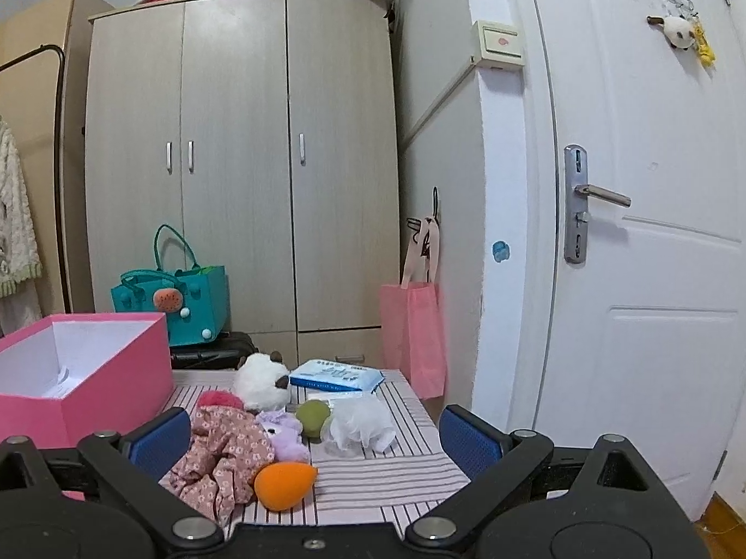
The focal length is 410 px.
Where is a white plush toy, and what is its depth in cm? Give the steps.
Pixel: (262, 381)
Edge pixels: (233, 383), (288, 382)
Apparent span = √((288 − 233)² + (383 − 382)²) = 55 px
Physical span ≈ 6.4 cm
Depth = focal length × physical span ÷ apparent span = 410 × 6.4 ÷ 55 = 47.7 cm
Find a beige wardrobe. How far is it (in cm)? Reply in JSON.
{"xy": [237, 160], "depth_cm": 117.8}
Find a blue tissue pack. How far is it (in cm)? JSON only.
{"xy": [335, 375], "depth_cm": 56.6}
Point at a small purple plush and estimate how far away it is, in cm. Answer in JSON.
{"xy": [286, 435], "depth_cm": 36.3}
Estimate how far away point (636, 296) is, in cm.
63.4
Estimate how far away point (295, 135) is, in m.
1.174
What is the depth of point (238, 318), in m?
1.296
